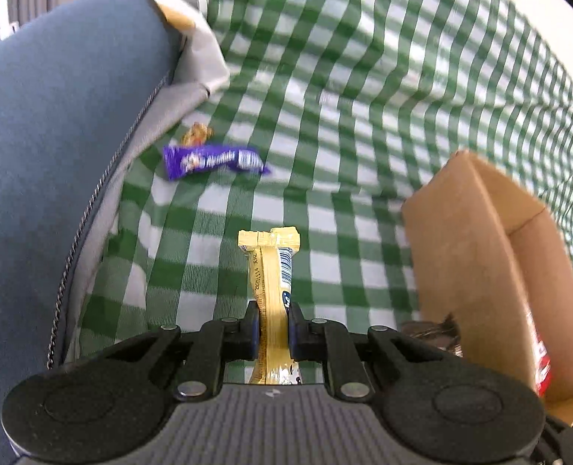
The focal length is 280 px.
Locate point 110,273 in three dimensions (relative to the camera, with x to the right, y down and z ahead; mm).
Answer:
(-129, 30, 173)

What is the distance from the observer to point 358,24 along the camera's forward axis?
1.107ft

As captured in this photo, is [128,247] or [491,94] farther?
[491,94]

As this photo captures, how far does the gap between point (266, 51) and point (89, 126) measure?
1.117ft

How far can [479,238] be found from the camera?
0.728 feet

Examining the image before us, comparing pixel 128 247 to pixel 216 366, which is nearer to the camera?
pixel 216 366

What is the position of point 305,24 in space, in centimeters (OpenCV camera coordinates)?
(3.3, -32.9, 34.7)

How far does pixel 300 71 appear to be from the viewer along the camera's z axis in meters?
0.424

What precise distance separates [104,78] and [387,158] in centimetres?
39.5

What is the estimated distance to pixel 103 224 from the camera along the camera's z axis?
202 mm

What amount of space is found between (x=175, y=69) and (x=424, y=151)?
0.445 m

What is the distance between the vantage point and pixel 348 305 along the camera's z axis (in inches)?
10.29

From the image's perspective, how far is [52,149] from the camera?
122 mm

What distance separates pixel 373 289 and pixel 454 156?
182 mm

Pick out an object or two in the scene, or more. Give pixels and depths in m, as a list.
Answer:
- yellow bar (270,286): 0.143 m
- cloth (320,201): 0.321 m

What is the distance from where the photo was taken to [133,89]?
0.736ft

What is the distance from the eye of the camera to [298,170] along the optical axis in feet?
1.091

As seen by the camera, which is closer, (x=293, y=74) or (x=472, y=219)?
(x=472, y=219)
